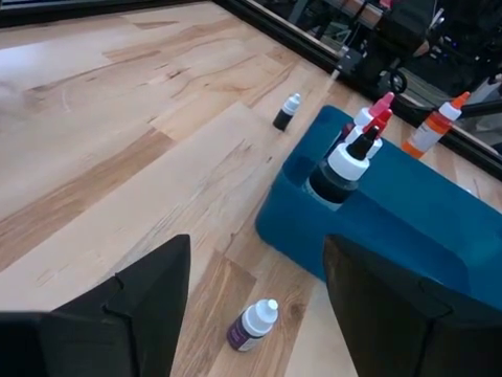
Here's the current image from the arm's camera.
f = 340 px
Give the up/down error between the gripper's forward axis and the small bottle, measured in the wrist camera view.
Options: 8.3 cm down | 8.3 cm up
8.3 cm down

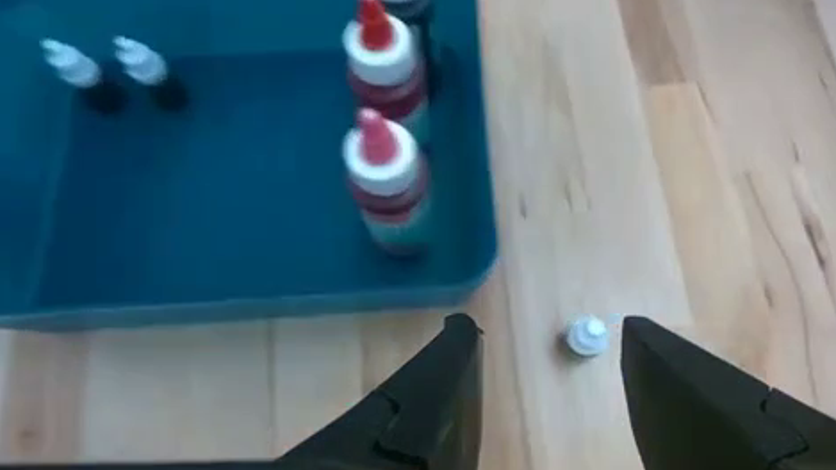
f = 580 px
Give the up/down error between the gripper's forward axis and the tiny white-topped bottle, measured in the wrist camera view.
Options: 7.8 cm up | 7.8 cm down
7.8 cm down

